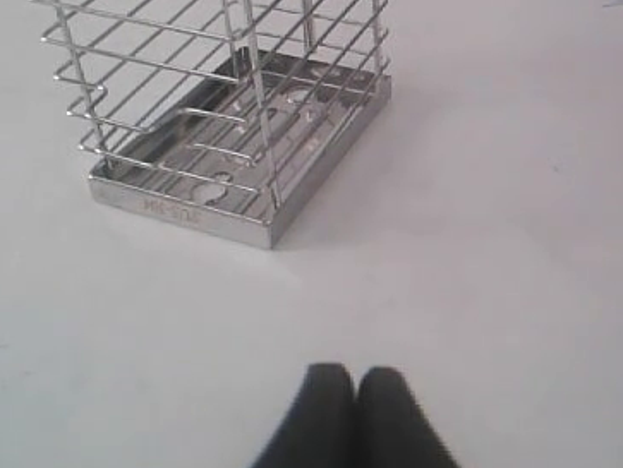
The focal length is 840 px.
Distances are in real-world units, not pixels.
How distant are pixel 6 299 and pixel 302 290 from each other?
13.1 centimetres

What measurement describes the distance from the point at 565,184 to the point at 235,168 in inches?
6.66

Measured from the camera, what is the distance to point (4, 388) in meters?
0.342

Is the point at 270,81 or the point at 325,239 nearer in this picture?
the point at 325,239

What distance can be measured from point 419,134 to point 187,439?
0.736 feet

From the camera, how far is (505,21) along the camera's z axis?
56.9 centimetres

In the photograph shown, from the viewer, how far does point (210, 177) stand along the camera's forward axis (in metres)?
0.440

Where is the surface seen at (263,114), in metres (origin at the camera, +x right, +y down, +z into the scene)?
(-0.022, -0.056, 0.391)

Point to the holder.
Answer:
(211, 33)

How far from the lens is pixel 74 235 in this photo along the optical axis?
0.416 meters

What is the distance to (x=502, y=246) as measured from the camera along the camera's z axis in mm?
384

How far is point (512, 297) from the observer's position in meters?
0.358

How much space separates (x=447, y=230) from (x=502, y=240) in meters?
0.026

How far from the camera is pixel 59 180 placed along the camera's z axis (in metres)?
0.454

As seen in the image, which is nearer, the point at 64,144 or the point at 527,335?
the point at 527,335

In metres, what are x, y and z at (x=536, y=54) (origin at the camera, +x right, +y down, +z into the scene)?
(0.143, -0.115, 0.528)

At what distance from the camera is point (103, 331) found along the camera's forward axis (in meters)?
0.362

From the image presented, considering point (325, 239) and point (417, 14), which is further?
point (417, 14)
